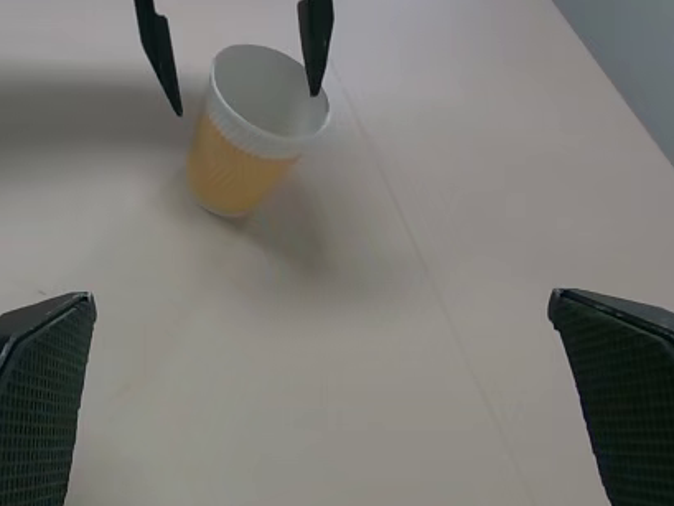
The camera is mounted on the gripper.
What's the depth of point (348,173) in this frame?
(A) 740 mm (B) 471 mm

B

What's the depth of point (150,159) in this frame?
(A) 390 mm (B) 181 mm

A

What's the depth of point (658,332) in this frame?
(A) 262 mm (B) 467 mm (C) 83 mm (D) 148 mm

C

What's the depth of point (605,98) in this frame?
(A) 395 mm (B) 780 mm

B

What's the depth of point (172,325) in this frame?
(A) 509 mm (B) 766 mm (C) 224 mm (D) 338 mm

D

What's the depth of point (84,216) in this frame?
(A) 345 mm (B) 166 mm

A

